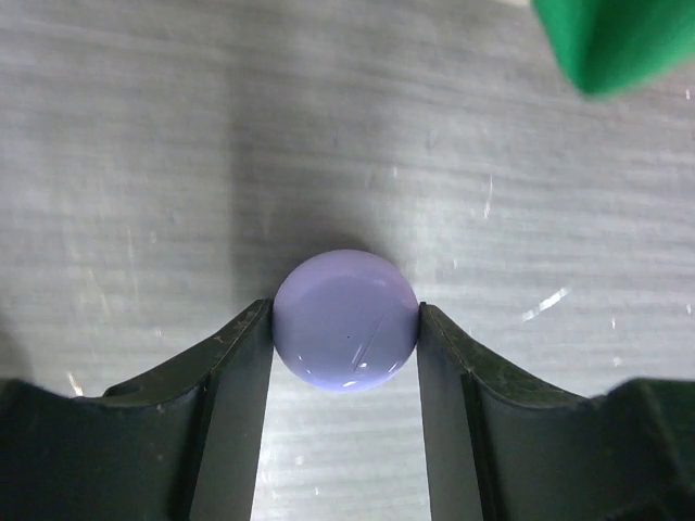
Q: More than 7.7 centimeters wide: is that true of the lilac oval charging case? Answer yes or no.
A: No.
